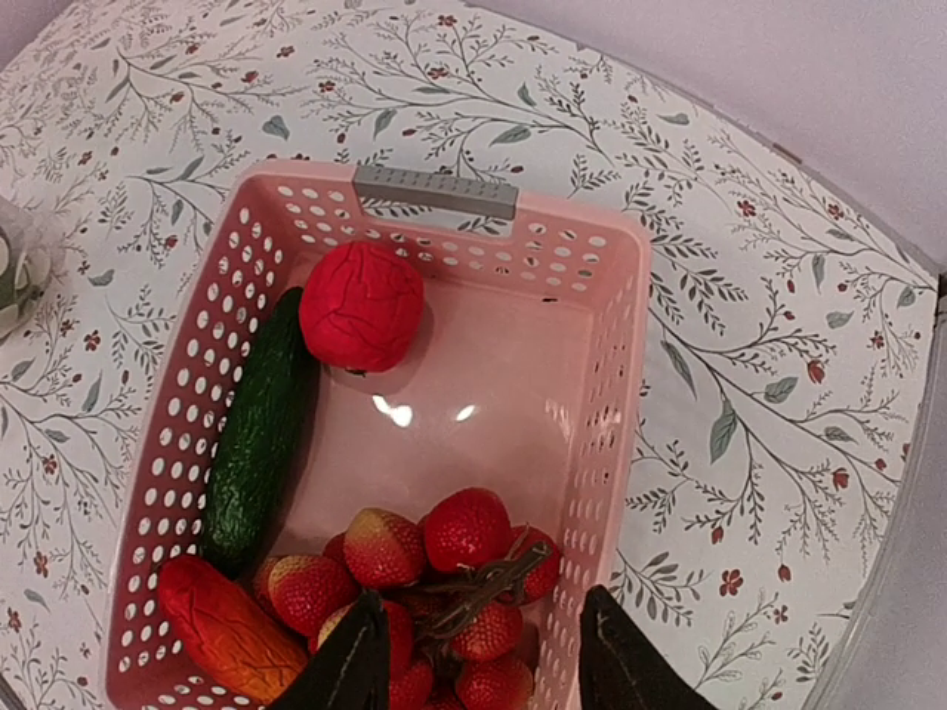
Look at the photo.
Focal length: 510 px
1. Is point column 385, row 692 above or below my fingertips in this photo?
below
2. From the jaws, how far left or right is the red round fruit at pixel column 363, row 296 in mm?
left 53
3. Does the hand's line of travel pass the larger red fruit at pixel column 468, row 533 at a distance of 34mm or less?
no
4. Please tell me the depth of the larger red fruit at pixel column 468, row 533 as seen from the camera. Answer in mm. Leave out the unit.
190
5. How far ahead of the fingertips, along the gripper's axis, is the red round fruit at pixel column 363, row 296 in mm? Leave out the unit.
156
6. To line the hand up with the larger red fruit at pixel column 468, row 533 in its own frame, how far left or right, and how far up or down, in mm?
left 4 and down 59
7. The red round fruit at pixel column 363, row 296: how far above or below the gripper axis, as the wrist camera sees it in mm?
up 13
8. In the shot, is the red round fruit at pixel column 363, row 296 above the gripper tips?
yes
